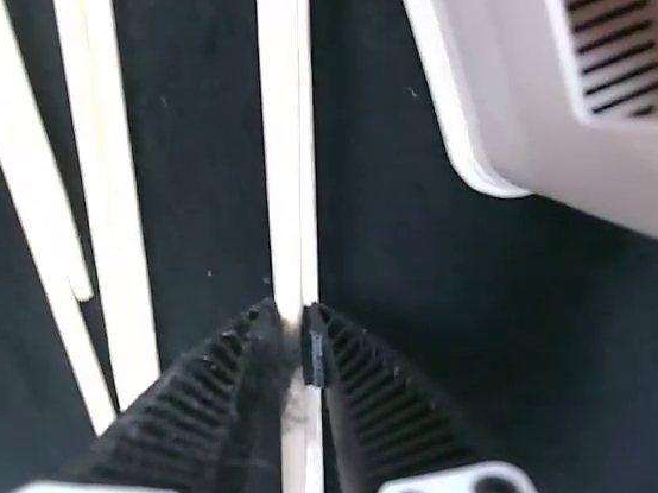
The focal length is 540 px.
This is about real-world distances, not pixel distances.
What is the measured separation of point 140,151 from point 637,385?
0.154 m

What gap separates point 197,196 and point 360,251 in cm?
4.3

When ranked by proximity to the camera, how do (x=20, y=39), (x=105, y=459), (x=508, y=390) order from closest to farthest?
(x=105, y=459), (x=20, y=39), (x=508, y=390)

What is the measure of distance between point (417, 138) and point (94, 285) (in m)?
0.087

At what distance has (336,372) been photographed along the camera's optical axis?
0.349ft

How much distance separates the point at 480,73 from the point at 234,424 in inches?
3.44

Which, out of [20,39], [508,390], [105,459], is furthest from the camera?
[508,390]

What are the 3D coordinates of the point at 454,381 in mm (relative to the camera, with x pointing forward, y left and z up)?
(153, -35, -38)

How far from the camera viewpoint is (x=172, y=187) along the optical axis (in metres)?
0.129

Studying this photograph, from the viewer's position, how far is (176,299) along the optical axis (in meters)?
0.136

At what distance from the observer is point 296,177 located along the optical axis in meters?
0.119

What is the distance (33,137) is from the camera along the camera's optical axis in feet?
0.400

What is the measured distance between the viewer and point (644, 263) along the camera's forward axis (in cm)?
15.2

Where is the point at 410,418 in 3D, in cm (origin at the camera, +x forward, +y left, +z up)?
(9.3, -1.4, -3.0)

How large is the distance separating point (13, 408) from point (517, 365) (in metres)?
0.135

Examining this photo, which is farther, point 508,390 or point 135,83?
point 508,390

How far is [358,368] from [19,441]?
96 mm

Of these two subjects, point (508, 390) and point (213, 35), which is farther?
point (508, 390)

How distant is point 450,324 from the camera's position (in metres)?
0.148

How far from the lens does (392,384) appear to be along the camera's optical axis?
101 millimetres

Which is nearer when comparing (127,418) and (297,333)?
(127,418)

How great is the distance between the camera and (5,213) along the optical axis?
4.94 inches

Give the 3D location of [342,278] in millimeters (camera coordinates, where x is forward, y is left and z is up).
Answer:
(141, -4, -8)
